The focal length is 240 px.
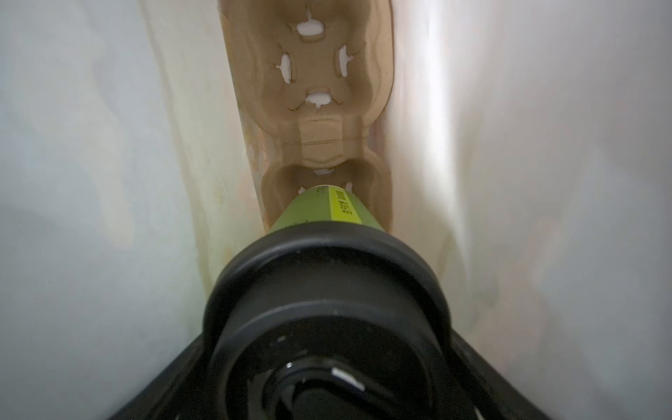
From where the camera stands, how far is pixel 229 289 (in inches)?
2.96

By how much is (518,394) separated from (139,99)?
278mm

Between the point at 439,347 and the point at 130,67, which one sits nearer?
the point at 439,347

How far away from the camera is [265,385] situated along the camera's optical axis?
2.56 inches

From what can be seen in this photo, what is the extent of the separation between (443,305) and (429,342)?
0.02 meters

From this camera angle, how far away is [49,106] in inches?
7.89

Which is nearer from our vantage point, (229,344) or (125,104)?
(229,344)

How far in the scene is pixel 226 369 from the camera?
2.47 inches

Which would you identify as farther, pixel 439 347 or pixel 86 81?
pixel 86 81

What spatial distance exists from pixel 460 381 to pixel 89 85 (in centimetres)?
30.2

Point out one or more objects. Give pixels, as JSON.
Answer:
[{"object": "cup", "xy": [323, 210]}, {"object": "pulp carrier", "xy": [313, 109]}]

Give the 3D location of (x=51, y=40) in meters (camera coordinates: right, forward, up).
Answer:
(-0.217, 0.185, 0.117)

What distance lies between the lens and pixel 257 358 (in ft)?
0.21

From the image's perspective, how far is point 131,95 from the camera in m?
0.20

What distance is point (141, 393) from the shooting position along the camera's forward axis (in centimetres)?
6.3

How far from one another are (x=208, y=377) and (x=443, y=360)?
0.07 metres

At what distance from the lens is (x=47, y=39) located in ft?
0.60

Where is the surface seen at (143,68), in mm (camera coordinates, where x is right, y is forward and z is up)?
(-149, 192, 100)
